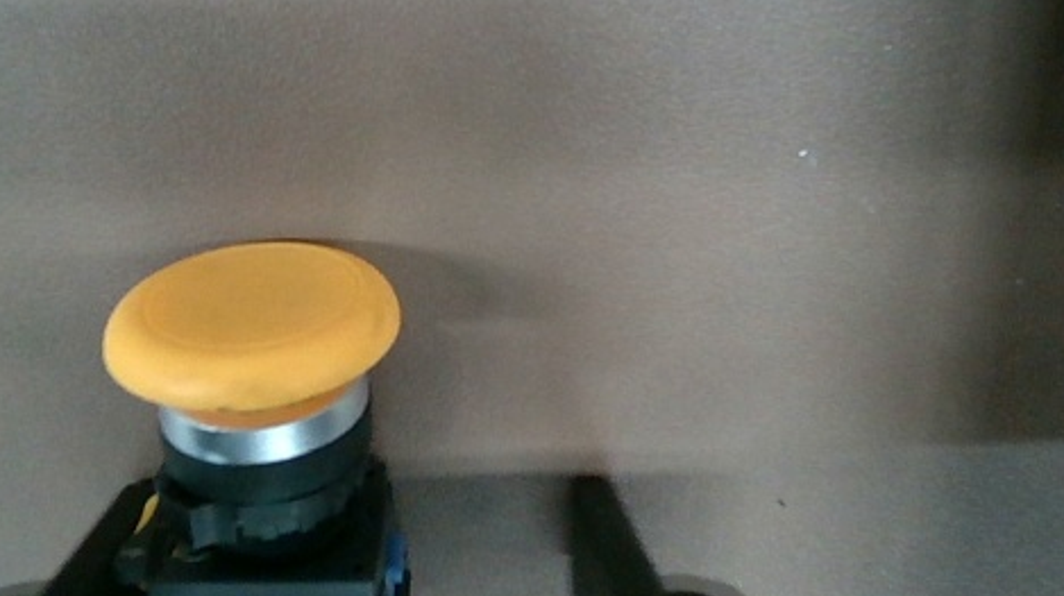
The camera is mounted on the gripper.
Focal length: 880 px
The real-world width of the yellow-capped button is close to 3.8 cm.
